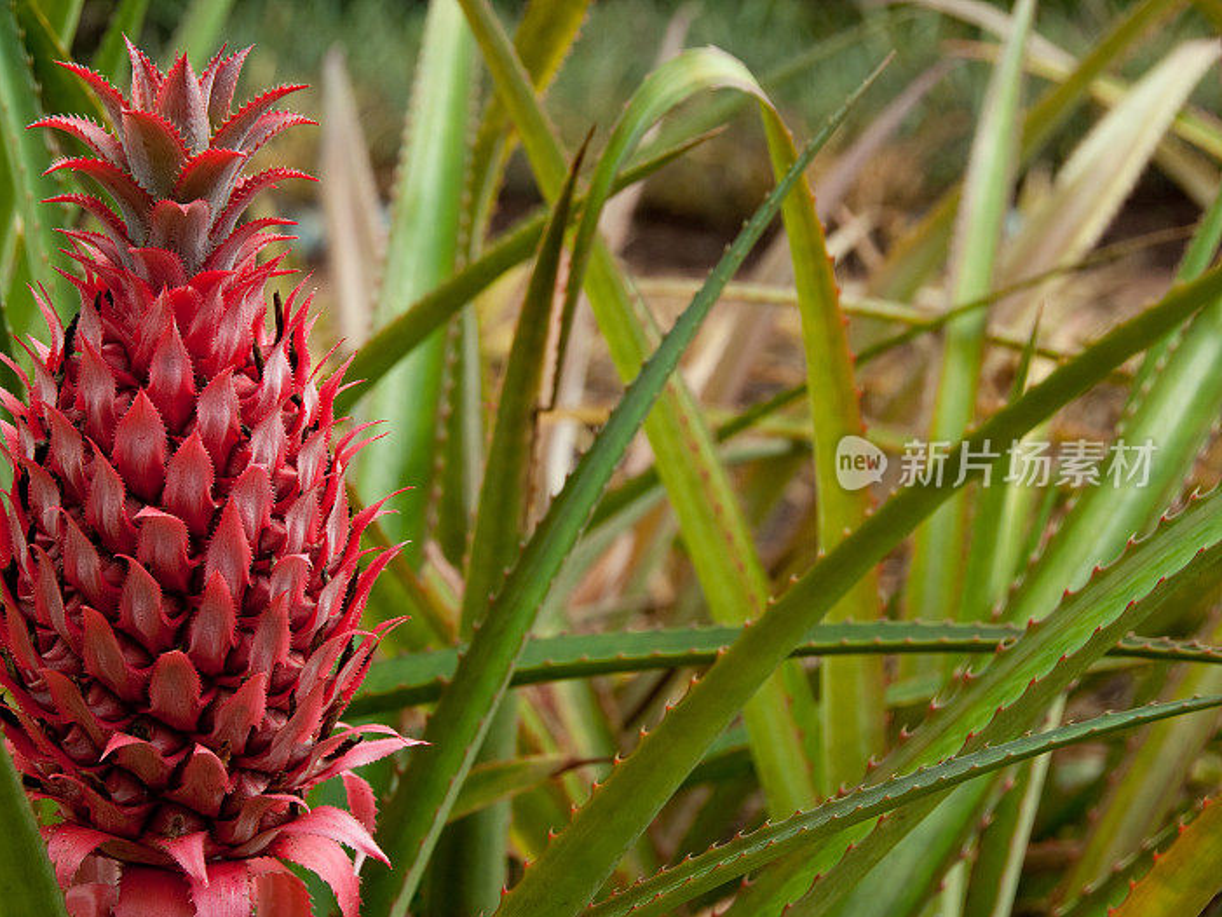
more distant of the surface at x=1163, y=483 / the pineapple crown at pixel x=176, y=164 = surface at x=1163, y=483
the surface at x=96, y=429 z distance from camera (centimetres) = 42.7
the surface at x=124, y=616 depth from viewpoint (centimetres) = 42.6
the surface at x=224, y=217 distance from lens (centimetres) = 44.4
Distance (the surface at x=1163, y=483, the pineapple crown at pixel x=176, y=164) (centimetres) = 35.6
